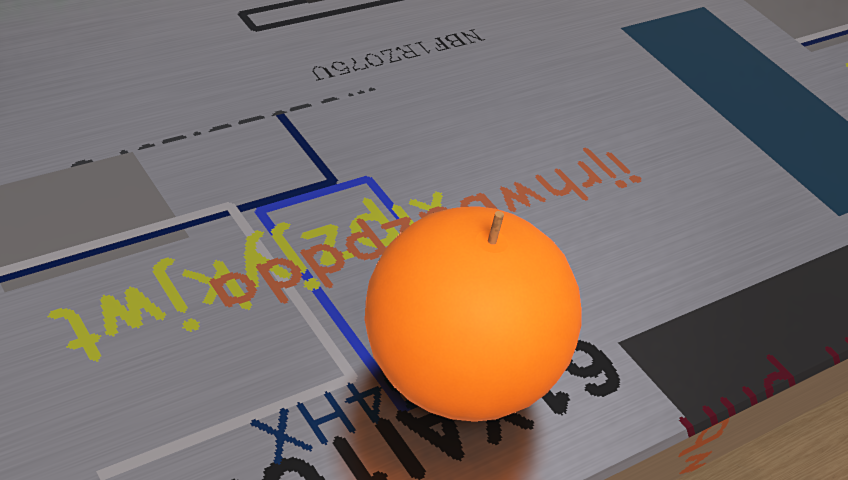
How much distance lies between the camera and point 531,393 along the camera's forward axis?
0.325m

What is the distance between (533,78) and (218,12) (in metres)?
0.132

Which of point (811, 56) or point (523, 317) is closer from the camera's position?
point (523, 317)

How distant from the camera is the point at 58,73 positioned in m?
0.437

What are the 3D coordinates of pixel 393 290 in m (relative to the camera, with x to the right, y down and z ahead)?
(-0.008, 0.014, 0.321)

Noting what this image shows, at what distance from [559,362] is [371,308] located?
5.4 centimetres

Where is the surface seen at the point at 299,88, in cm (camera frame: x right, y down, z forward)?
(-4.8, -5.8, 45.4)

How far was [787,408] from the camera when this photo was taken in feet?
1.298

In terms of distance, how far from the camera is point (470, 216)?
33.0 cm

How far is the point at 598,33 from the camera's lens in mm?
516

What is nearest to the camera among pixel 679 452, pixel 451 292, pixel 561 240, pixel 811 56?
pixel 451 292

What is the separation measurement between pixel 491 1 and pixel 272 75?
11.7 centimetres

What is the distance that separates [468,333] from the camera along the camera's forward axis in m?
0.311

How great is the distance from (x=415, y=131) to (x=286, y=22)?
0.268 feet

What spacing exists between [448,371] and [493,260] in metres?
0.032

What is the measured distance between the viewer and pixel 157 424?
1.086ft

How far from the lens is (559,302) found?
321mm

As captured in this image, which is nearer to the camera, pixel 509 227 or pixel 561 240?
pixel 509 227

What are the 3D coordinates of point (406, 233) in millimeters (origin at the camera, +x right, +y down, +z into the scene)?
(-5, -2, 333)

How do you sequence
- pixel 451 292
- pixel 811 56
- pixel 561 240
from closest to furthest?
pixel 451 292, pixel 561 240, pixel 811 56

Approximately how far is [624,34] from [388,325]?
24.8cm

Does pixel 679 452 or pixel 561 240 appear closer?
pixel 679 452

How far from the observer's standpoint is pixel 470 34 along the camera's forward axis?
499mm
